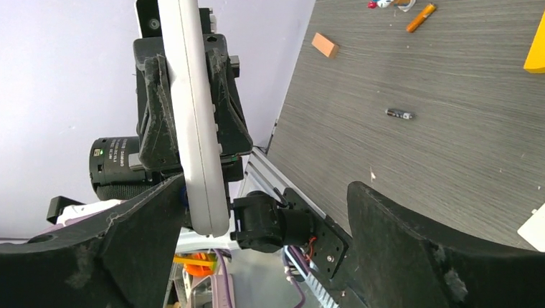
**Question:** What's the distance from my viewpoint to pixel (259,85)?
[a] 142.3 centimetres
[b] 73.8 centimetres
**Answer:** b

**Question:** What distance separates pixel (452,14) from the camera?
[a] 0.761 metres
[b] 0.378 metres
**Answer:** b

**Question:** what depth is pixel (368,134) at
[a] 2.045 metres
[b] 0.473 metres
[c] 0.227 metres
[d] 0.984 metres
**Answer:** b

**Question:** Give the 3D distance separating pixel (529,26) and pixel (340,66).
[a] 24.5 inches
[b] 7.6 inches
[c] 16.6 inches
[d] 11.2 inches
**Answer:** d

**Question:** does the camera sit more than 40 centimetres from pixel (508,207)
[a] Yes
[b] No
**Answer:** b

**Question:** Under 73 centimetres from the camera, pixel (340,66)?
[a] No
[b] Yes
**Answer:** b

